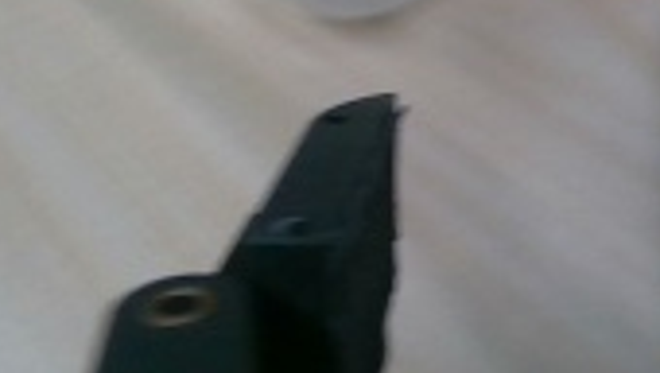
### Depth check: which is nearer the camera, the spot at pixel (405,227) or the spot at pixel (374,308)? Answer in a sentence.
Of the spot at pixel (405,227) and the spot at pixel (374,308), the lower depth value goes to the spot at pixel (374,308).

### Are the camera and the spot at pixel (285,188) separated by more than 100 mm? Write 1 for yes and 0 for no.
0

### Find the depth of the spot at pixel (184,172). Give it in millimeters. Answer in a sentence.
Along the camera's viewing axis, the spot at pixel (184,172) is 181 mm out.

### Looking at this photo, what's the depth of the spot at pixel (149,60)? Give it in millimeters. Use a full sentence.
The distance from the camera to the spot at pixel (149,60) comes out to 196 mm.

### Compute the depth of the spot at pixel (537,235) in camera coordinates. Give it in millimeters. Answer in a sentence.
The distance between the lens and the spot at pixel (537,235) is 160 mm.

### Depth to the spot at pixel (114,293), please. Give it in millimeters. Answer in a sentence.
Measured from the camera, the spot at pixel (114,293) is 171 mm away.

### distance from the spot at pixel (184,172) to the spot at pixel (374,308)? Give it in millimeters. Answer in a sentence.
The straight-line distance between the spot at pixel (184,172) and the spot at pixel (374,308) is 101 mm.

